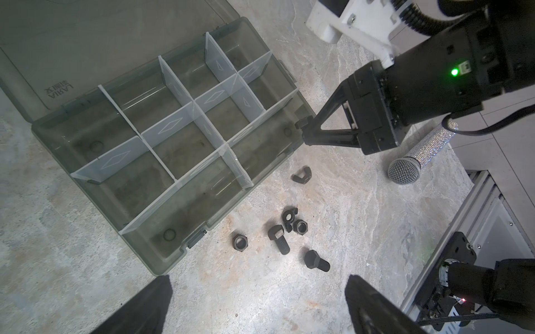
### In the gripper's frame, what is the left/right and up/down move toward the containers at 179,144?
left: 0.113 metres, then up: 0.005 metres

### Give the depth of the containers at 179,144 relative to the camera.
0.272 metres

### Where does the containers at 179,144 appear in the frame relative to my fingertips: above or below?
above

